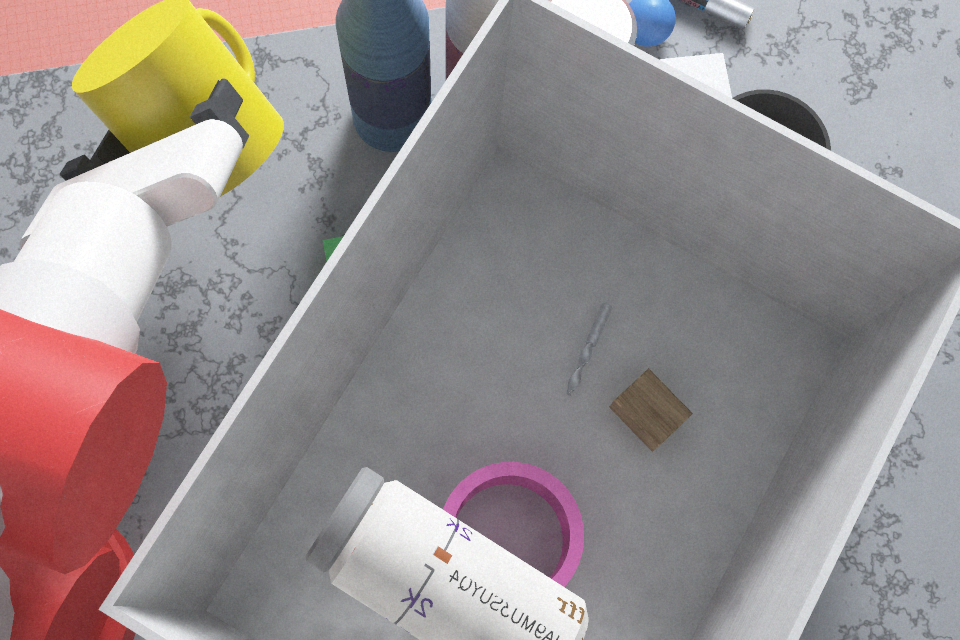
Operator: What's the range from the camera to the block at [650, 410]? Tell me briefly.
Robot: Somewhere near 76.8 centimeters.
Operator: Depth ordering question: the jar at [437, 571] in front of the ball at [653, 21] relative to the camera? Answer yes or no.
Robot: yes
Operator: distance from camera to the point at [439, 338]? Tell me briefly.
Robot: Approximately 80.4 centimeters.
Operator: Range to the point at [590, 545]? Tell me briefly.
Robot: 76.8 centimeters.
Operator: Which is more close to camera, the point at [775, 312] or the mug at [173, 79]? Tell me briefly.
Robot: Going with the mug at [173, 79].
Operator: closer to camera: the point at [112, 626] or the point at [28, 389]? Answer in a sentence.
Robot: The point at [28, 389] is nearer.
